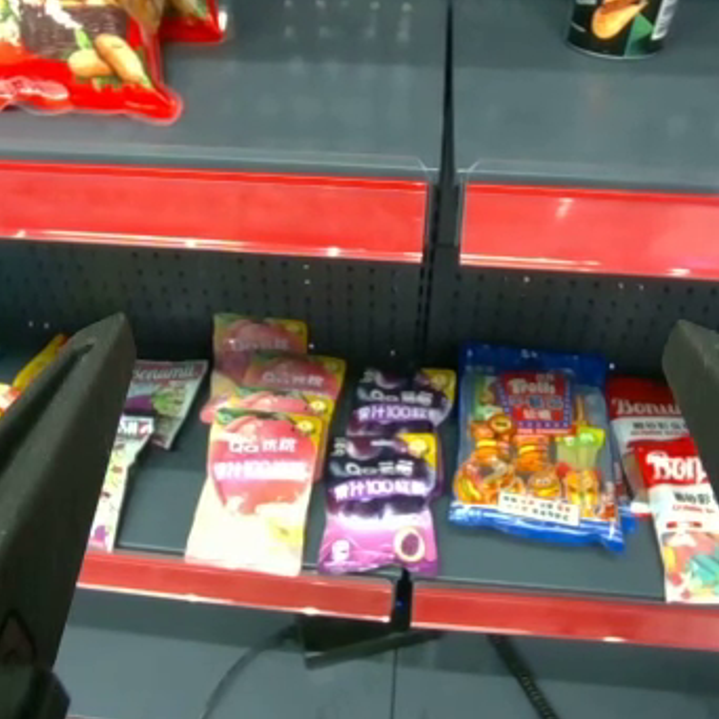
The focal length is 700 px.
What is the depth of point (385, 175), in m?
0.345
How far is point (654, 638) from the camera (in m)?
0.624
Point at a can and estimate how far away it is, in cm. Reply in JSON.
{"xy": [621, 22], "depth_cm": 43.9}
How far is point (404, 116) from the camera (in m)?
0.391
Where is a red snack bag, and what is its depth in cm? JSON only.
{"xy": [47, 47], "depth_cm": 39.2}
